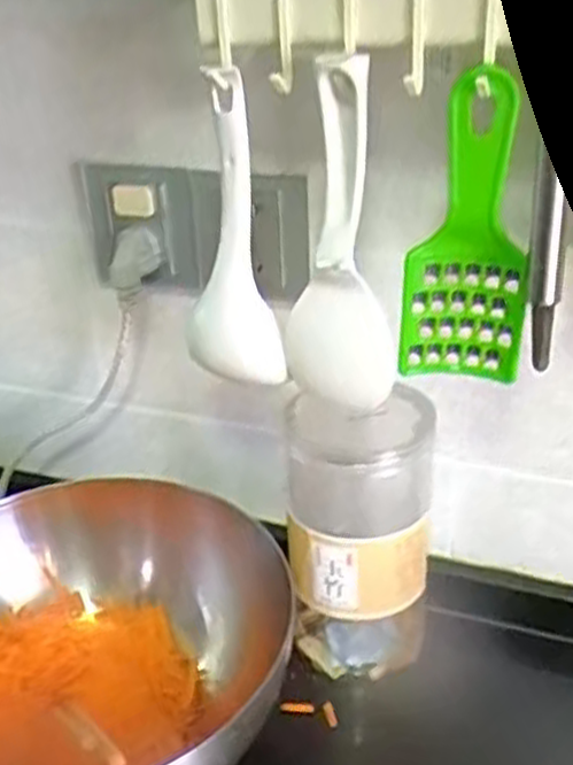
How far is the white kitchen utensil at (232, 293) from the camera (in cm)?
51.7
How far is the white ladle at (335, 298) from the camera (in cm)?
48.9
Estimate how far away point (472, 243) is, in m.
0.46
